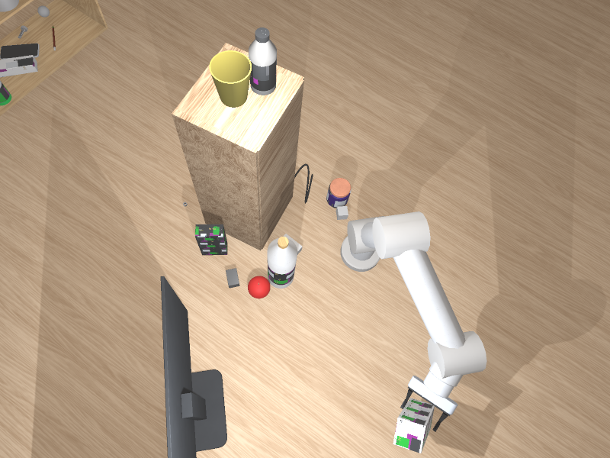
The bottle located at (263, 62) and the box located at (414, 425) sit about 0.93 m from each other.
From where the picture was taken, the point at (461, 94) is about 1.94 m away.
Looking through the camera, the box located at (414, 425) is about 1.17 m away.
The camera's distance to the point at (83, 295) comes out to 1.51 m.
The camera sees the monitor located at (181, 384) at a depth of 1.18 m.
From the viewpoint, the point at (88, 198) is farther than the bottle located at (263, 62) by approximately 0.63 m.
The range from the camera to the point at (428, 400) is 1.24 m.
